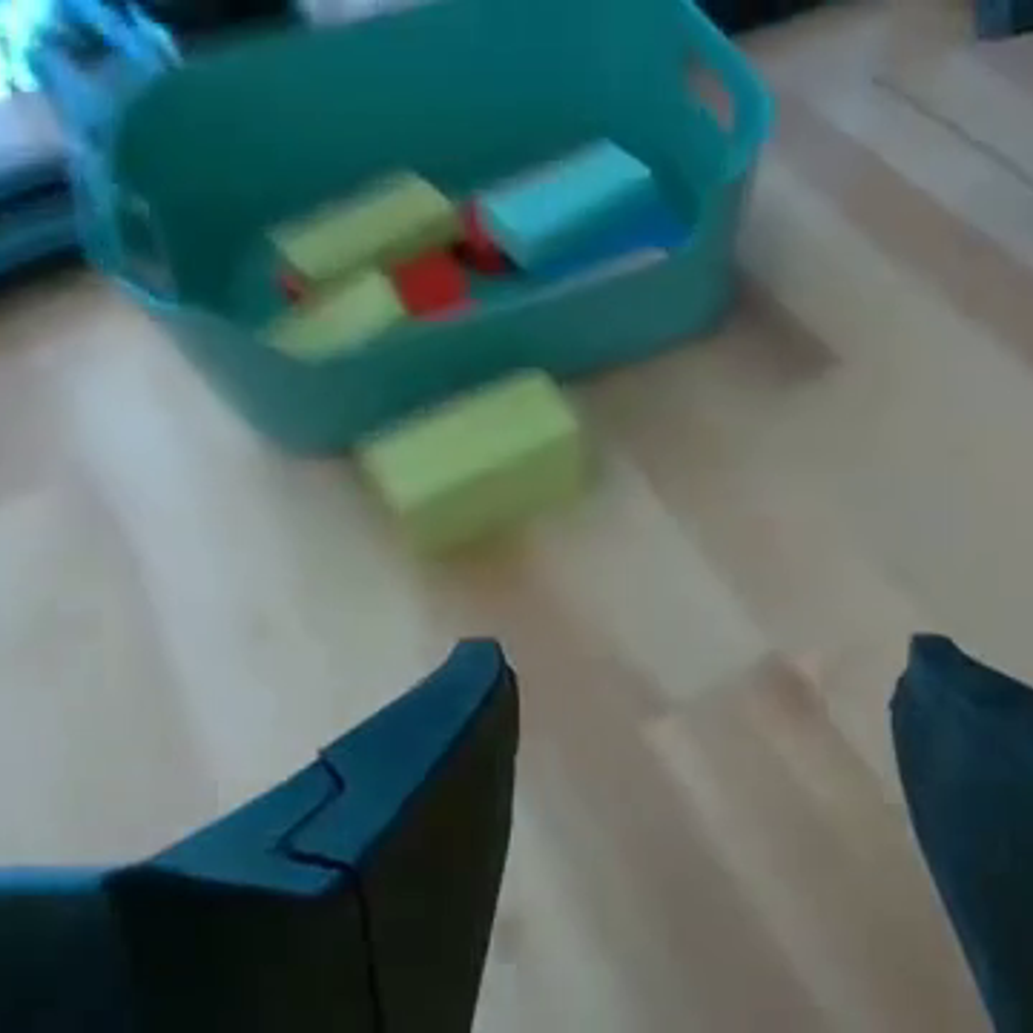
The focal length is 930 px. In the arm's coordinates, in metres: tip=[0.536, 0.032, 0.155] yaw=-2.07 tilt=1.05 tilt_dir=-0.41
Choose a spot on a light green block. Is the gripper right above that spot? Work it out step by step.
Light green block: pixel (483, 460)
Spot straight below the gripper: (757, 992)
Gap right in the image: about -0.069 m
Gap up in the image: about 0.140 m
Image right, in the arm's axes = (cos(yaw), sin(yaw)) = (cos(-2.07), sin(-2.07)) = (-0.479, -0.878)
Image up, in the arm's axes = (-sin(yaw), cos(yaw)) = (0.878, -0.479)
Move = gap right * image right + gap up * image up = -0.069 * (-0.479, -0.878) + 0.140 * (0.878, -0.479) = (0.156, -0.006) m
New position = tip + move = (0.536, 0.032) + (0.156, -0.006) = (0.692, 0.026) m
Distance to move = sqrt(0.156^2 + (-0.006)^2) = 0.156 m
Lined up (within 0.02 m)? 0.156 >= 0.02, so no
